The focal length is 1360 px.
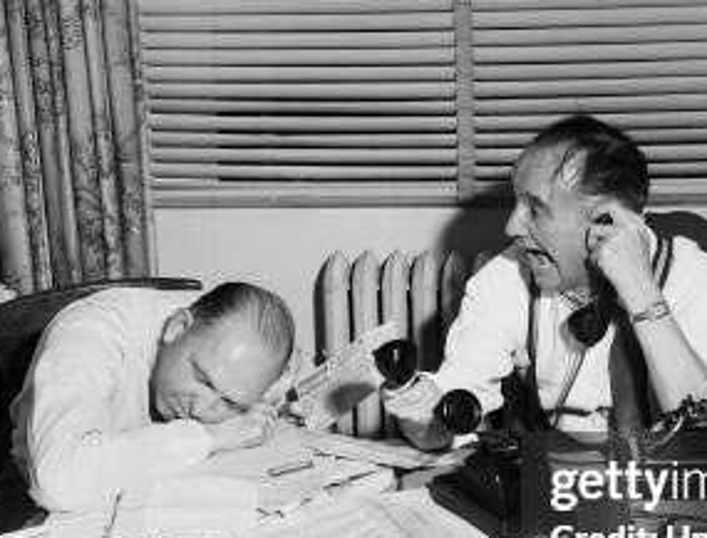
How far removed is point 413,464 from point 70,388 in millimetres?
568

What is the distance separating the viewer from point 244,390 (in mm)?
2203

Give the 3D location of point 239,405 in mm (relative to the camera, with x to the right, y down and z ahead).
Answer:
(-187, 224, 2231)

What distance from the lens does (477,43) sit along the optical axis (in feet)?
10.3

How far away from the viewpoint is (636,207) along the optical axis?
2.39 m

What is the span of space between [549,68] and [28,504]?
5.04 ft

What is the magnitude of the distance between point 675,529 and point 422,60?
167cm

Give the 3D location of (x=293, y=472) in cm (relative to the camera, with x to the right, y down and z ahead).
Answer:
(-9, 31, 209)

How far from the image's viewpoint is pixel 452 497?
200 centimetres

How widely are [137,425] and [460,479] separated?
0.66 metres

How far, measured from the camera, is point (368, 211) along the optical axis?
3.29 meters

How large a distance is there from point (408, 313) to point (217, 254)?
0.51 metres

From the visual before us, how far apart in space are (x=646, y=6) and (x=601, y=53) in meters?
0.14

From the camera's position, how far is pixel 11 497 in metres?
2.37

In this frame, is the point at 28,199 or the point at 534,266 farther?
the point at 28,199

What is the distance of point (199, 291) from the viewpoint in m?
2.73

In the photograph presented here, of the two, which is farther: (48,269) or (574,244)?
(48,269)

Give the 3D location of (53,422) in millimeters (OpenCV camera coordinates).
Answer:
(-469, 241, 2133)

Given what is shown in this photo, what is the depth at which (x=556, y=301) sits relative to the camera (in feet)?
8.11

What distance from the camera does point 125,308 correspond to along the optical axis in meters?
2.39

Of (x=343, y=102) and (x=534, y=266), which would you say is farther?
(x=343, y=102)
